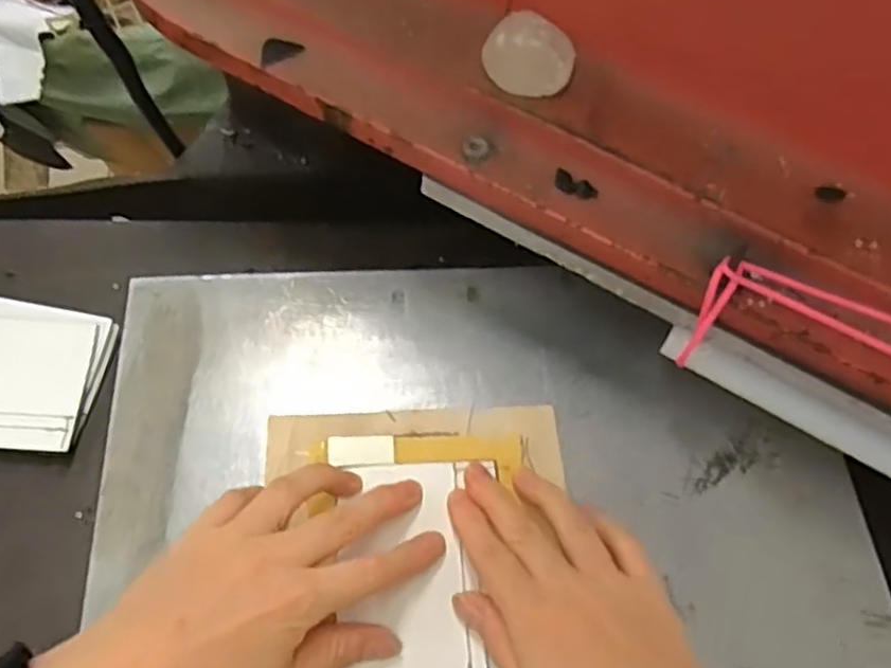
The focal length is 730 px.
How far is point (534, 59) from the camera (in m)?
0.374
